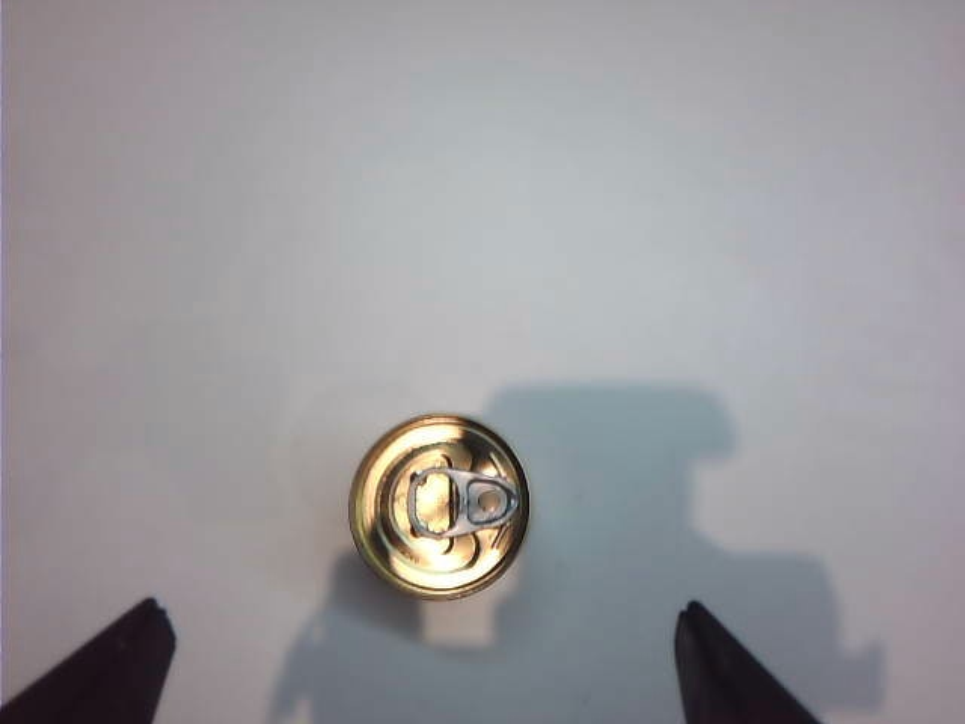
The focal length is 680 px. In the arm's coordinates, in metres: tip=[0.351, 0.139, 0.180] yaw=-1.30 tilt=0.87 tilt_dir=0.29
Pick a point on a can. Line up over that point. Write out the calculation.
Can: at (441, 490)
Where the gripper would land: (476, 602)
Offset right in the picture ≈ -0.010 m
Offset up in the picture ≈ 0.033 m
Picture right, in the arm's axes = (cos(yaw), sin(yaw)) = (cos(-1.30), sin(-1.30)) = (0.267, -0.964)
Picture up, in the arm's axes = (-sin(yaw), cos(yaw)) = (0.964, 0.267)
Move = offset right * picture right + offset up * picture up = -0.010 * (0.267, -0.964) + 0.033 * (0.964, 0.267) = (0.029, 0.018) m
New position = tip + move = (0.351, 0.139) + (0.029, 0.018) = (0.380, 0.157) m
Distance to move = sqrt(0.029^2 + 0.018^2) = 0.034 m
Already lined up (within 0.02 m)? 0.034 >= 0.02, so no
